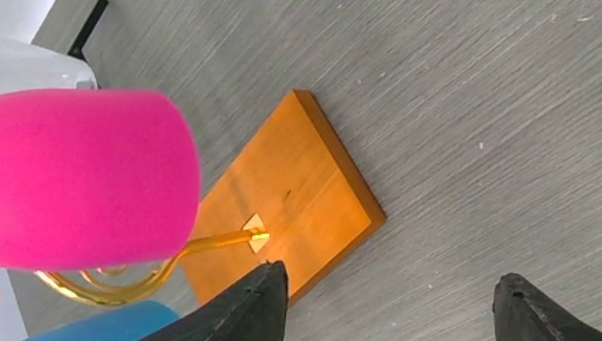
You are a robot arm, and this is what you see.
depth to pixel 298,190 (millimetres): 463
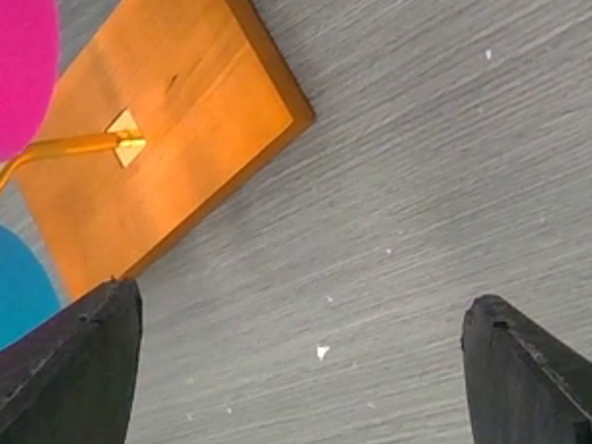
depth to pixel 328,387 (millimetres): 435
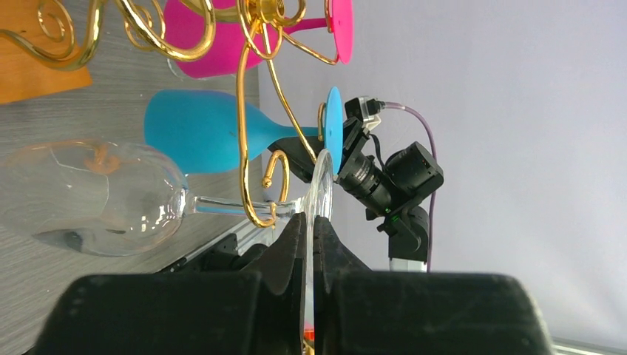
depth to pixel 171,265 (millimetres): 571
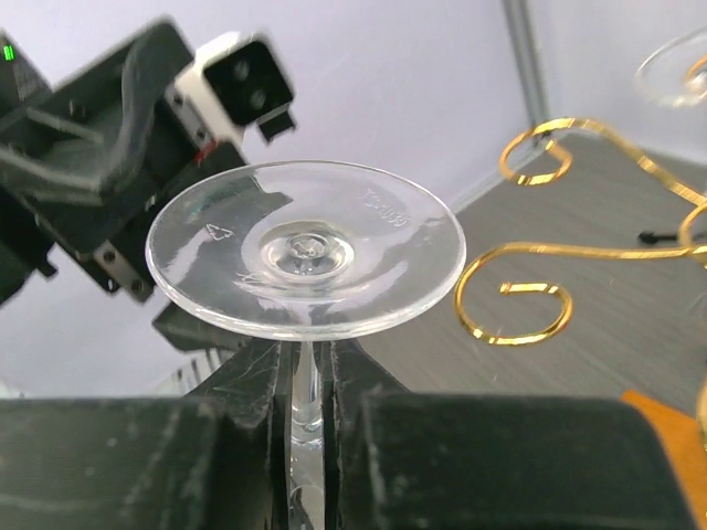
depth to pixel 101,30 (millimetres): 554
